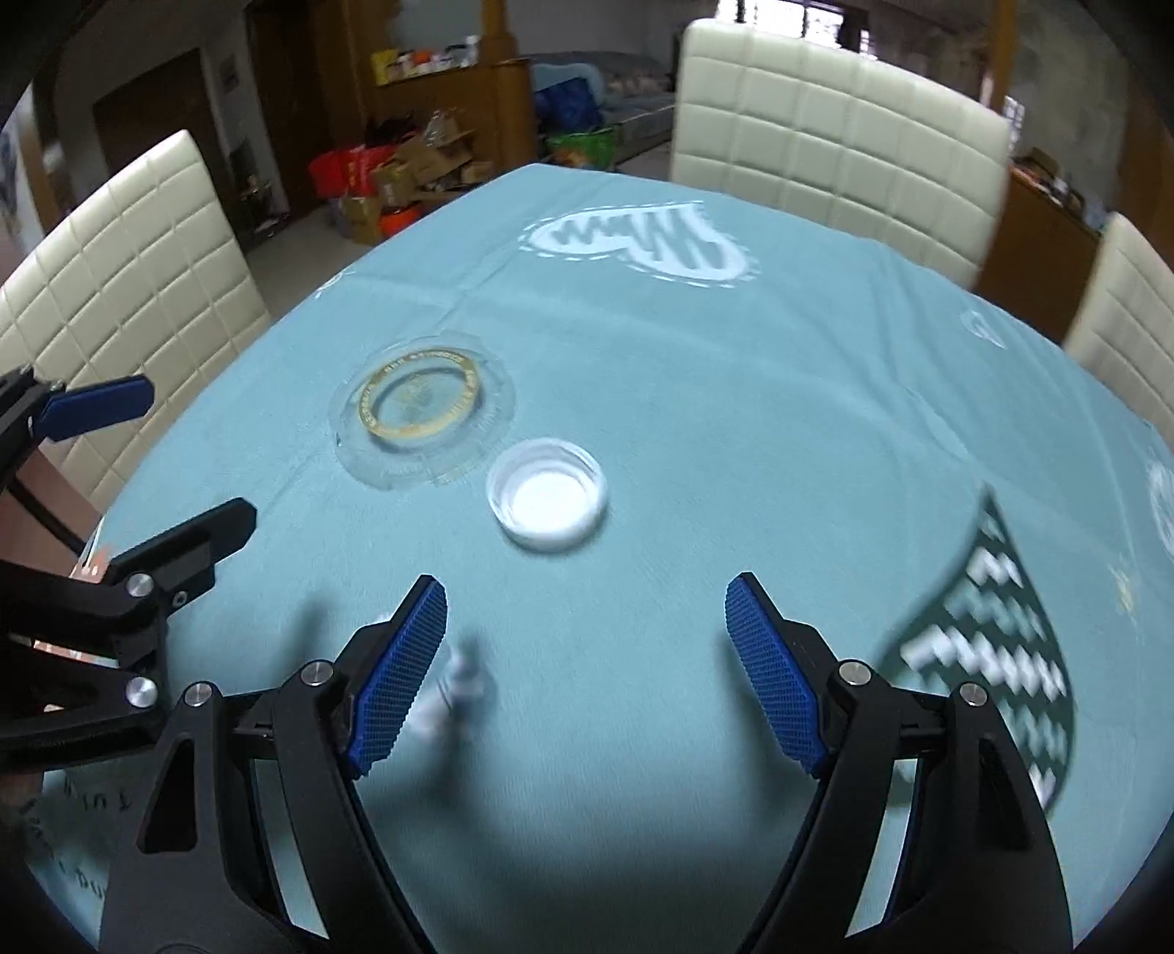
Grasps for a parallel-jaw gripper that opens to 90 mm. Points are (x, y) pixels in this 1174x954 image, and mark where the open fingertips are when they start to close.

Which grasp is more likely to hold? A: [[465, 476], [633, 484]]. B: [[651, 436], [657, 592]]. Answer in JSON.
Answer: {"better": "A", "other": "misses"}

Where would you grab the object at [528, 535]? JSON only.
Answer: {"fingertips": [[462, 509], [629, 479]]}

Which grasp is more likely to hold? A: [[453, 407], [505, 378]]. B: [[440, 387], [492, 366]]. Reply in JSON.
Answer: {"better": "B", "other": "slips"}

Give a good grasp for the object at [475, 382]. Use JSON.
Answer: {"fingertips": [[437, 385], [488, 360]]}

